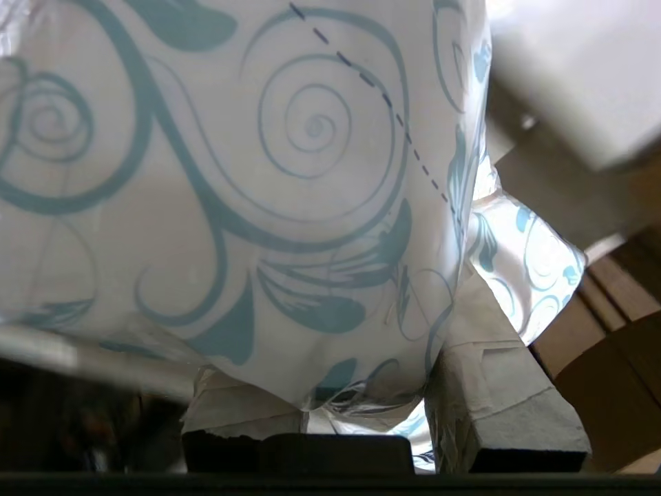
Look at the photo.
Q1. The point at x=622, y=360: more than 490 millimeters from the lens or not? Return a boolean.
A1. true

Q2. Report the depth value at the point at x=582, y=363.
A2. 676 millimeters

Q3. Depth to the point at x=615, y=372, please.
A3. 629 millimeters

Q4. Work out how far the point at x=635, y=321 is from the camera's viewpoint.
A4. 640 millimeters

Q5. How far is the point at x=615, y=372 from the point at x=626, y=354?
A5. 30 millimeters

